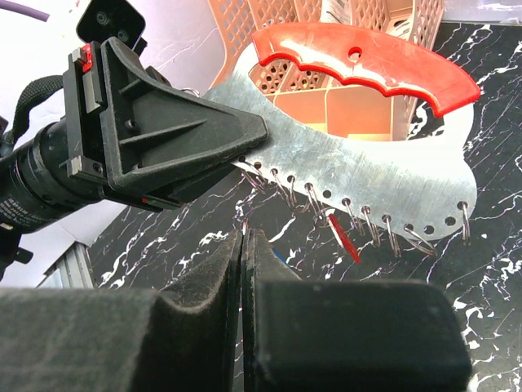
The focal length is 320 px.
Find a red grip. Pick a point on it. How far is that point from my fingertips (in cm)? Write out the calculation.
Where the fingertips would meet: at (244, 235), depth ≈ 14.9 cm
Red grip: at (394, 65), depth ≈ 15.1 cm
Forward = object depth - fingertip depth = 15.1 - 14.9 = 0.2 cm
Right of the fingertips ≈ 7.1 cm
Down from the fingertips ≈ -8.0 cm
Total distance = sqrt(forward^2 + right^2 + down^2) = sqrt(0.2^2 + 7.1^2 + (-8.0)^2) = 10.7 cm
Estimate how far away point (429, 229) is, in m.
0.14
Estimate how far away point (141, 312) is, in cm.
3.5
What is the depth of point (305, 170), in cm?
16.0
